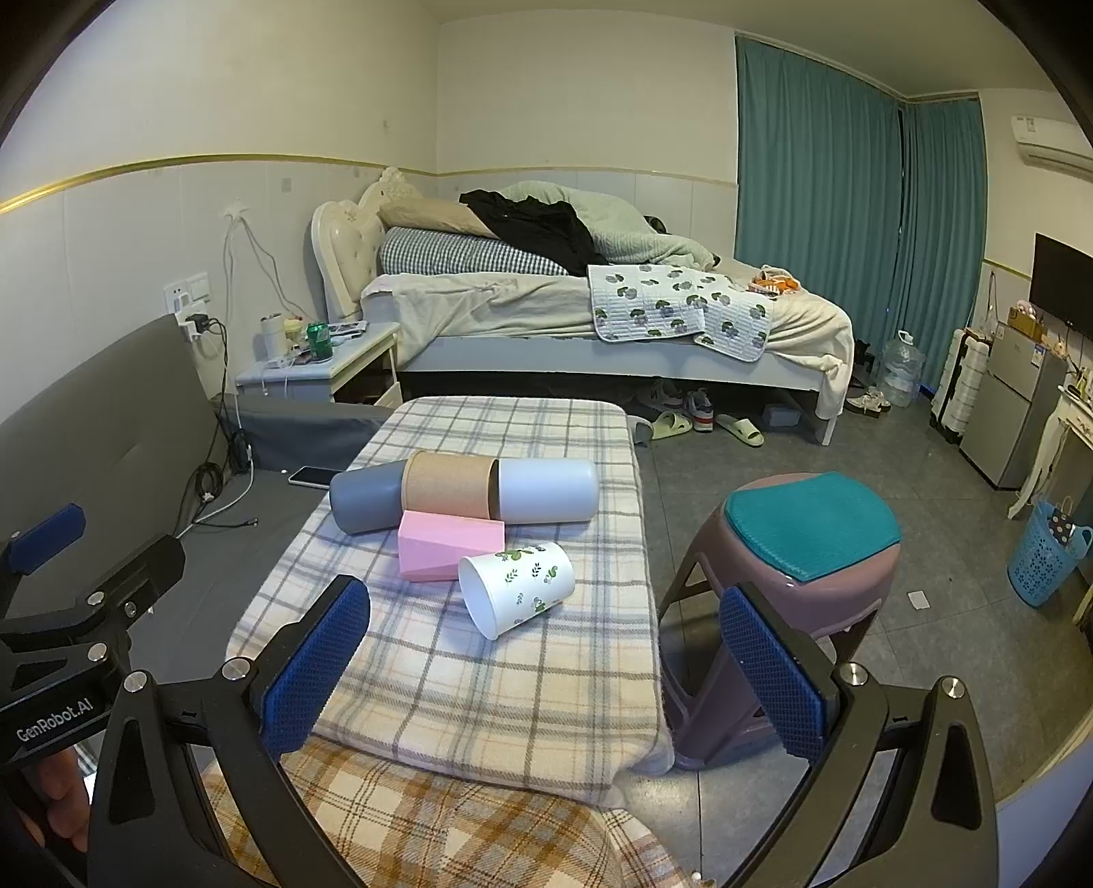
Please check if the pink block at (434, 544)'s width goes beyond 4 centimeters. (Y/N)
Y

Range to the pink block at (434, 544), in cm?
It's about 35.5 centimeters away.

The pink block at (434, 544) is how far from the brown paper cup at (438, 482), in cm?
7.0 centimeters

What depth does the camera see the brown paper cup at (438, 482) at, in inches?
Close to 15.8 inches.

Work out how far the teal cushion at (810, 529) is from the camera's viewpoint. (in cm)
The teal cushion at (810, 529) sits about 49.6 centimeters away.

